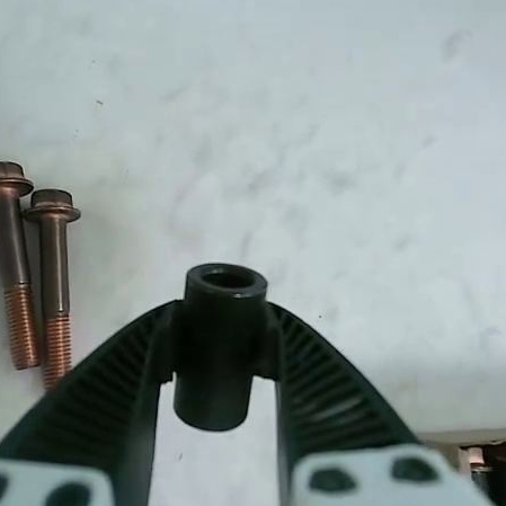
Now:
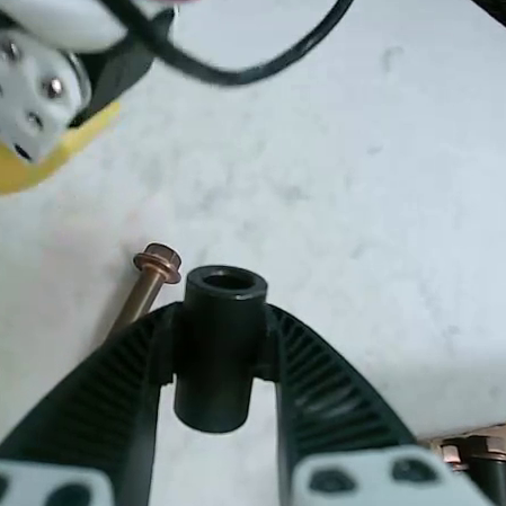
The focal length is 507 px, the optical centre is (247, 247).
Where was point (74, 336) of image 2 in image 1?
[117, 310]
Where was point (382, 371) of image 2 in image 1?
[412, 367]
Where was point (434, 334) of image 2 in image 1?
[469, 334]
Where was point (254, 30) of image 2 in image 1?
[312, 6]
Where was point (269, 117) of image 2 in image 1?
[321, 100]
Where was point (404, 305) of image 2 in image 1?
[441, 303]
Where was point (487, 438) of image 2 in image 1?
out of view
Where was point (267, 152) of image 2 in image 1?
[316, 137]
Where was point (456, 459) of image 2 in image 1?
[481, 461]
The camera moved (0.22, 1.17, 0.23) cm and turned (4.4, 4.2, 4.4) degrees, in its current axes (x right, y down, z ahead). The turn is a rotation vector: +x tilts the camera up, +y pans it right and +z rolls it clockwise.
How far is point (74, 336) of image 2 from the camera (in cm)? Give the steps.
In image 1: (117, 310)
Lens distortion: small
With the camera's turn undone = (117, 310) rotated by (-4.4, -4.2, -4.4) degrees = (81, 363)
Shift in y = 363 - 336 = 27 px
Pixels from centre = 363 - 247 = 116 px
Depth = (focal length × move down - pixels from centre × move ahead) / shift = (507 × 1.17 - 116 × 0.23) / 27 = (593.19 - 26.68) / 27 = 566.51 / 27 = 21.0 cm
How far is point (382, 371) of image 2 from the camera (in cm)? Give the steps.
In image 1: (412, 367)
Lens distortion: small
With the camera's turn undone = (412, 367) rotated by (-4.4, -4.2, -4.4) degrees = (385, 394)
Shift in y = 394 - 371 = 23 px
Pixels from centre = 394 - 247 = 147 px
Depth = (focal length × move down - pixels from centre × move ahead) / shift = (507 × 1.17 - 147 × 0.23) / 23 = (593.19 - 33.81) / 23 = 559.38 / 23 = 24.3 cm
